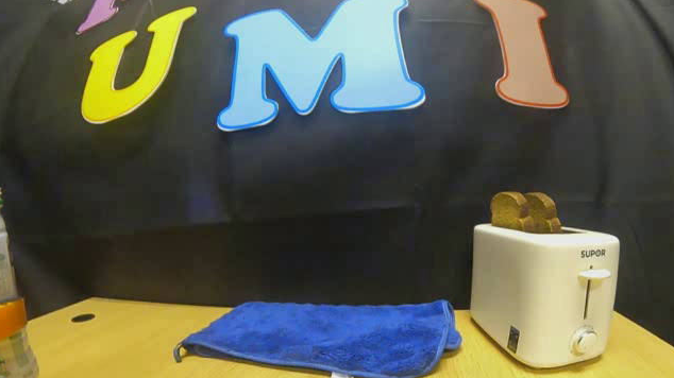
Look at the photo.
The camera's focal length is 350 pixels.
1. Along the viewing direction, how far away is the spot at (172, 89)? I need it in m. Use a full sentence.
Looking through the camera, the spot at (172, 89) is about 0.620m away.
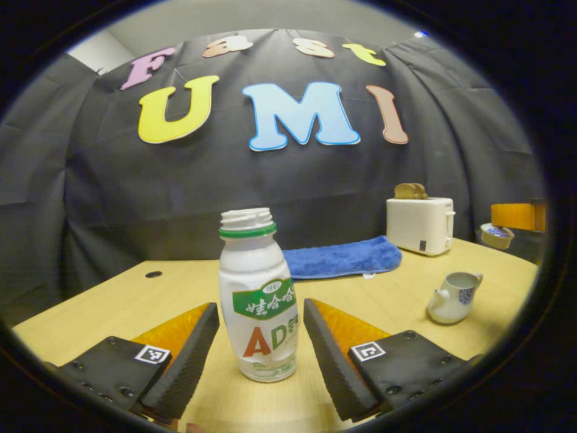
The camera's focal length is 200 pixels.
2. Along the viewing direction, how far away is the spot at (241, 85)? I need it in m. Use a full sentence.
Looking through the camera, the spot at (241, 85) is about 0.491m away.
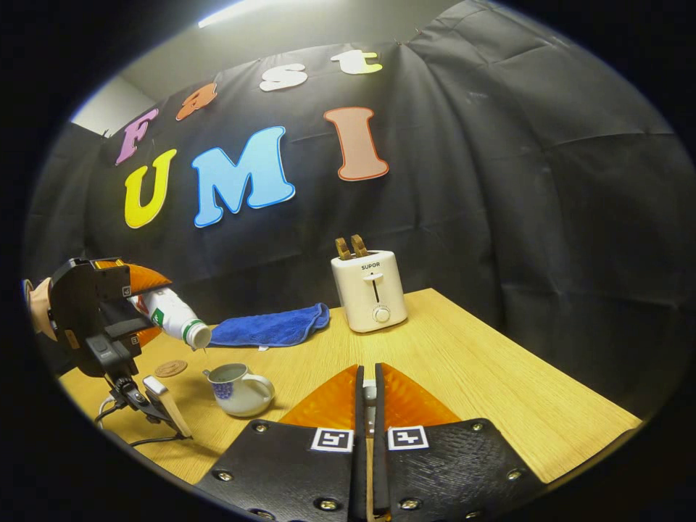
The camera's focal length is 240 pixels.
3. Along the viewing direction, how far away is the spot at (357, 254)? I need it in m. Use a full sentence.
Looking through the camera, the spot at (357, 254) is about 0.525m away.
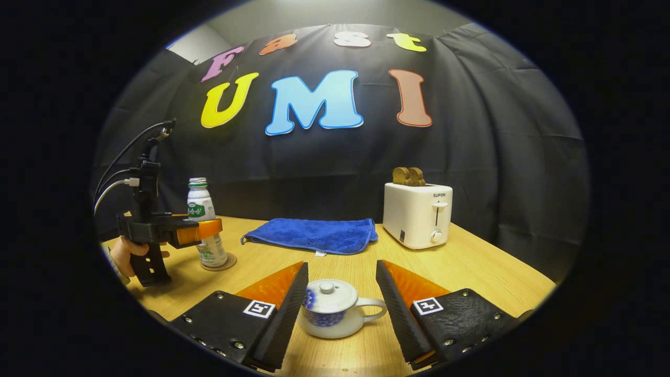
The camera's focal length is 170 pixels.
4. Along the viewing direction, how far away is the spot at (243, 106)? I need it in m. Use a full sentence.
Looking through the camera, the spot at (243, 106) is about 0.540m away.
